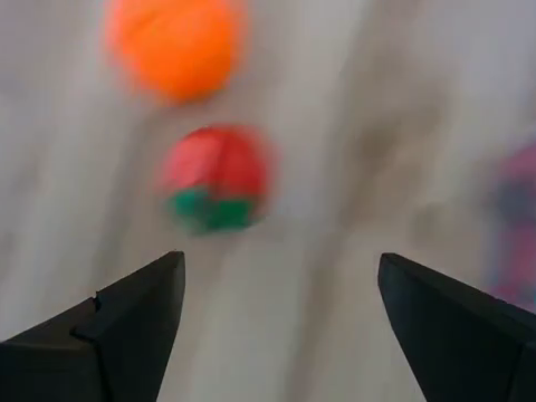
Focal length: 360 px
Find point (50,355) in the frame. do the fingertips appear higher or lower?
higher
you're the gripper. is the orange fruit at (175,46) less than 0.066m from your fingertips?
no
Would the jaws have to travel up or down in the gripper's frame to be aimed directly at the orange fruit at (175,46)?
up
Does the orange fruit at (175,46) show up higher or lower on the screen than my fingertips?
higher
